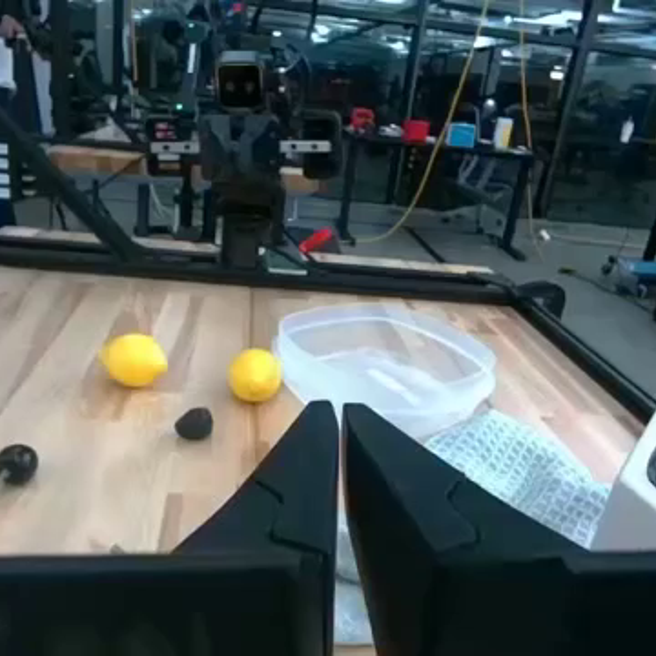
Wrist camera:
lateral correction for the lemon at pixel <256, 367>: Left.
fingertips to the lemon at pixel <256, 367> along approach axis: 33cm.
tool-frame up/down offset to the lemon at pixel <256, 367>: Down 14cm.
